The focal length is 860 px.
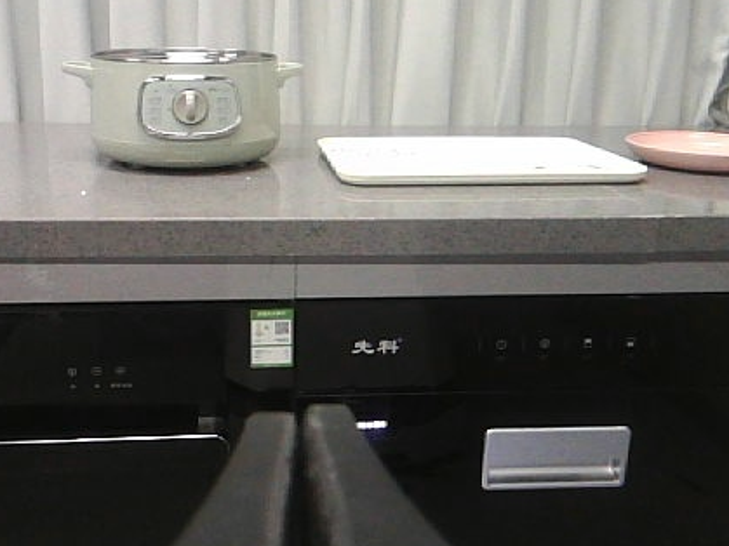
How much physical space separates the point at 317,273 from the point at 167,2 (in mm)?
726

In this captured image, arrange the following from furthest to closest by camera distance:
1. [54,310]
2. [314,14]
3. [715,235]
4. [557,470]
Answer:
[314,14], [557,470], [715,235], [54,310]

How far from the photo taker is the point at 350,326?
900 mm

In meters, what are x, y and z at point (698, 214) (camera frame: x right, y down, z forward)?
(0.340, -0.060, 0.915)

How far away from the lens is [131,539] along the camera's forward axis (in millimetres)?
929

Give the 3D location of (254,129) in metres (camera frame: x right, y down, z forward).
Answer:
(-0.133, -0.175, 1.033)

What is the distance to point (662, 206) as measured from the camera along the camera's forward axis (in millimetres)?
944

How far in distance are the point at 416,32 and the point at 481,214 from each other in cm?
63.5

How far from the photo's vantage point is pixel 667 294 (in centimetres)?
94.2

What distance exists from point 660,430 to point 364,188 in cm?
42.4

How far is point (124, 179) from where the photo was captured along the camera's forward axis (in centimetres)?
98.0

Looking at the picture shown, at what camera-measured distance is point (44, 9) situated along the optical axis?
133.0 centimetres

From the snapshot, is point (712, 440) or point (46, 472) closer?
point (46, 472)

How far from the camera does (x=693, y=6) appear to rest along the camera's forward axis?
1506mm

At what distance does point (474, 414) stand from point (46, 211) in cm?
50.0

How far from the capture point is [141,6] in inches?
53.33

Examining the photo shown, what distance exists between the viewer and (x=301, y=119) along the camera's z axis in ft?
4.777

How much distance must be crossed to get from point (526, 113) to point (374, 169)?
1.884 feet

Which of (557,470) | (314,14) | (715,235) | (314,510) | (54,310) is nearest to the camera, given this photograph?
(314,510)

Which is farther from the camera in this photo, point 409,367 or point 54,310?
point 409,367

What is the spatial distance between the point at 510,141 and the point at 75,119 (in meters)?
0.706

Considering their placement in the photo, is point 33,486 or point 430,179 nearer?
point 33,486

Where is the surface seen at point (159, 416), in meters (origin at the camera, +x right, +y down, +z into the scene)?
(-0.216, 0.152, 0.896)
